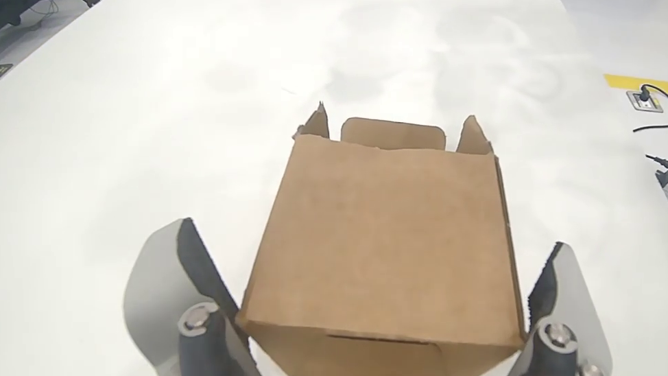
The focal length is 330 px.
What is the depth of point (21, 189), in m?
0.21
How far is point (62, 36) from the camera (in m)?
0.34
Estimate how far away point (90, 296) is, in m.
0.17
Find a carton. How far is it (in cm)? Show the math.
Position in the image: (380, 245)
Edge pixels: (259, 246), (514, 255)
Span in pixels = √((514 - 259)² + (255 - 246)²) = 255 px
Real span ≈ 8.2 cm
Distance from the camera = focal length · real span / span in pixels = 330 · 8.2 / 255 = 10.6 cm
